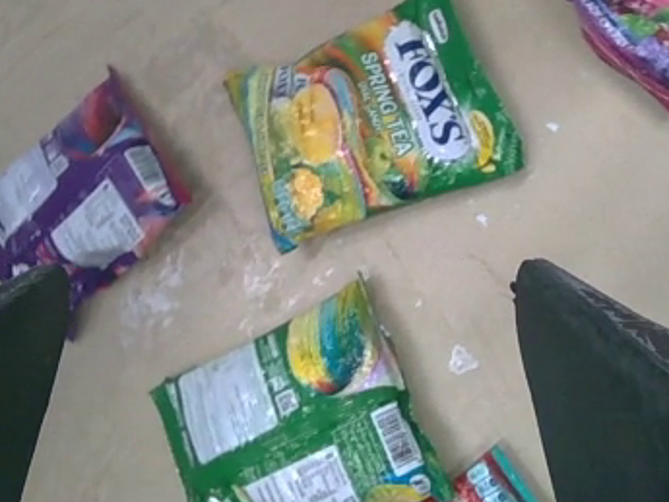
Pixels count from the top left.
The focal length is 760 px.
(1) Find: distance between gripper tips and the purple packet at [95, 192].
(a) 1.855 m
(b) 0.853 m
(c) 4.034 m
(d) 0.392 m
Solution: d
(2) How far are the tips of the gripper jaws from the green packet at [297, 442]?
(a) 0.163 m
(b) 0.608 m
(c) 0.315 m
(d) 0.085 m
Solution: c
